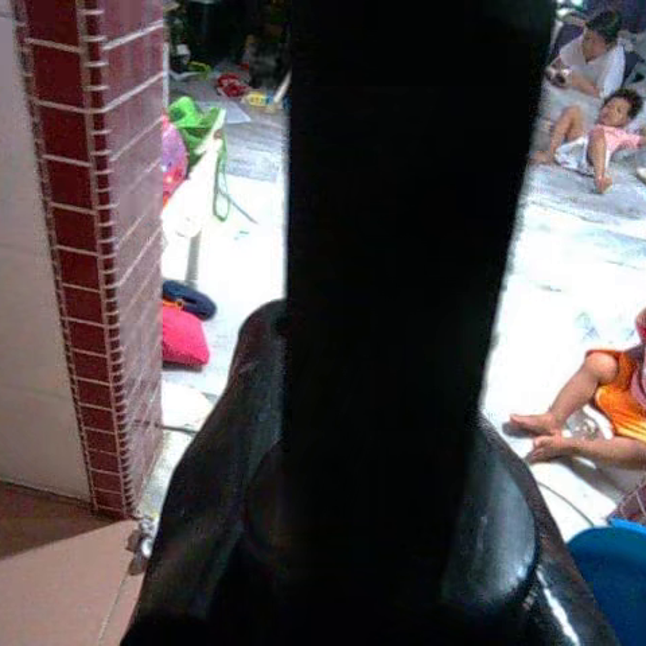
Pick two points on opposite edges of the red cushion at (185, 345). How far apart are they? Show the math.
Physical size ≈ 11.2 cm
Opposite edges: (185, 312), (185, 365)
Size in the image = 365 - 312 = 53 px
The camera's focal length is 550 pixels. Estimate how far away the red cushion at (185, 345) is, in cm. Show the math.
Distance = focal length × physical size / size in the image = 550 × 11.2 / 53 = 116.2 cm
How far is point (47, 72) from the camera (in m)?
0.442
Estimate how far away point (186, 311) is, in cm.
124.3
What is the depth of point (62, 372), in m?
0.683
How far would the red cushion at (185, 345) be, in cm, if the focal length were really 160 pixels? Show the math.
Distance = focal length × physical size / size in the image = 160 × 11.2 / 53 = 33.8 cm
